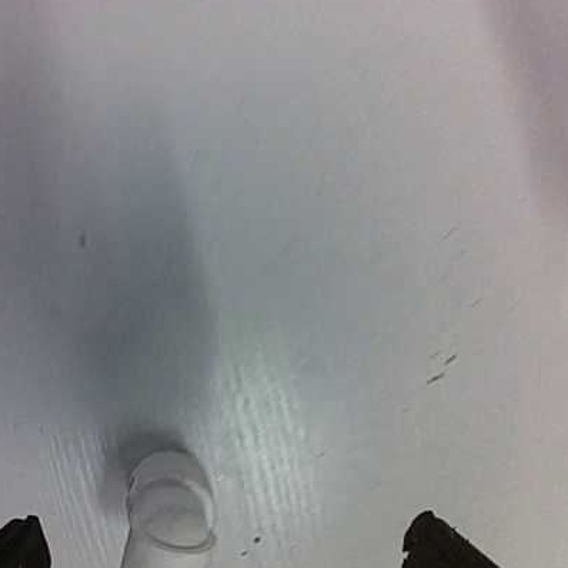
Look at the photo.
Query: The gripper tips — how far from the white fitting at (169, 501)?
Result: 87 mm
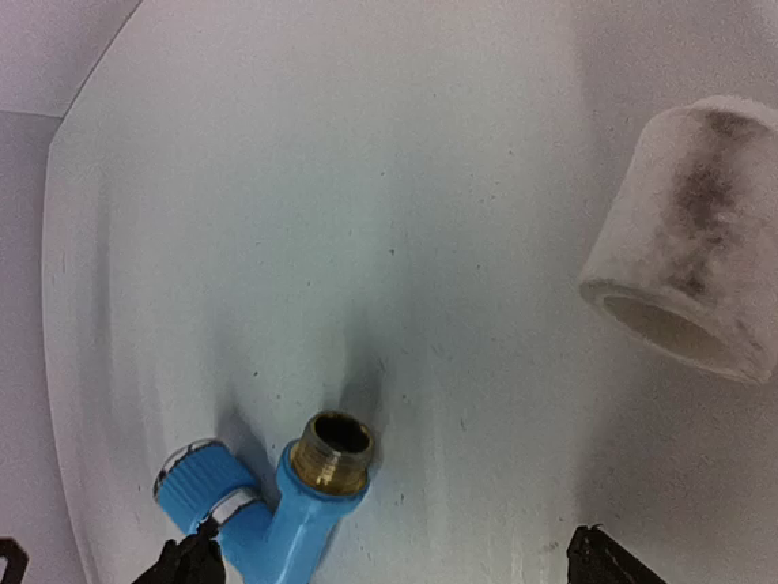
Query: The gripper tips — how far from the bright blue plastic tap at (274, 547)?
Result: 68 mm
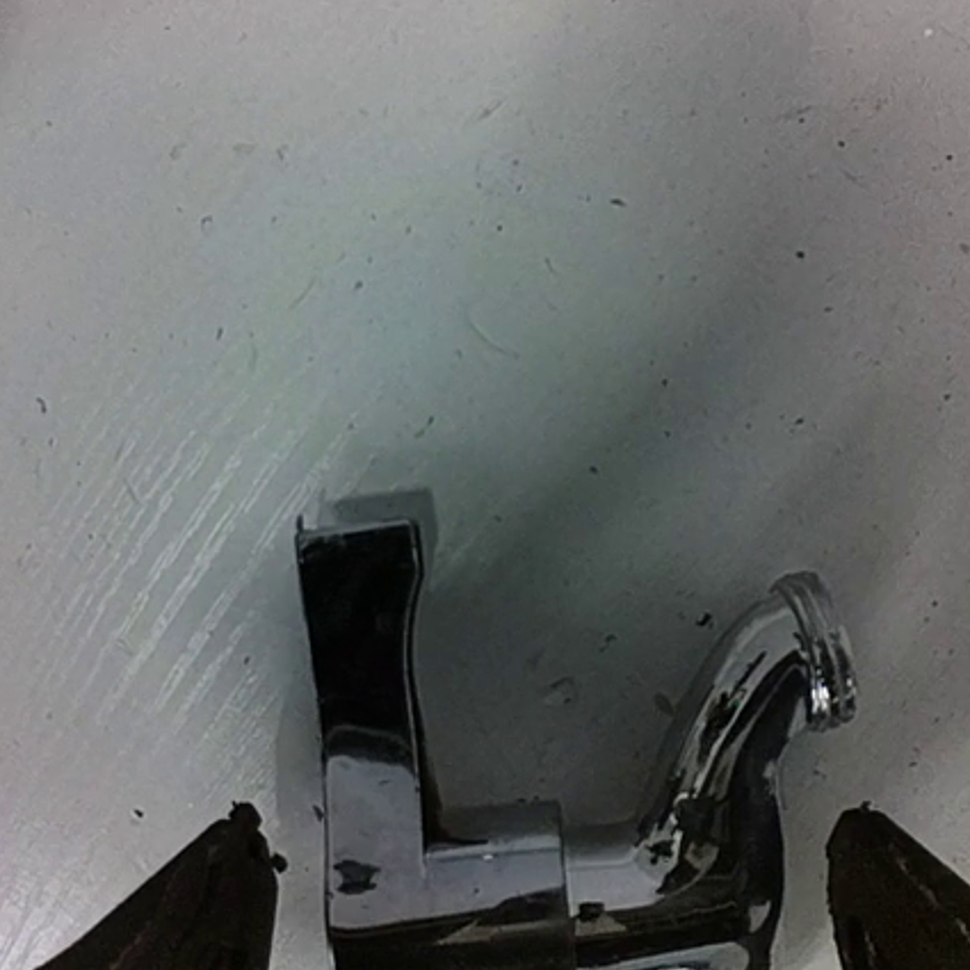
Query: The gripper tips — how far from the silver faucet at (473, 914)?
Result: 19 mm
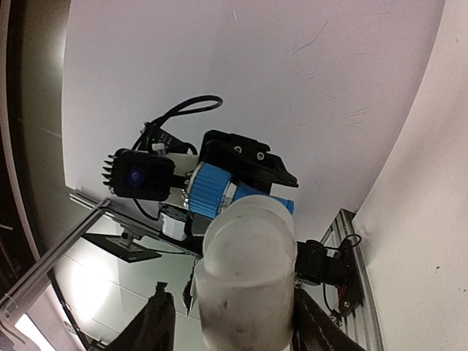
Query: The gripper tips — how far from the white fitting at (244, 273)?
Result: 29 mm
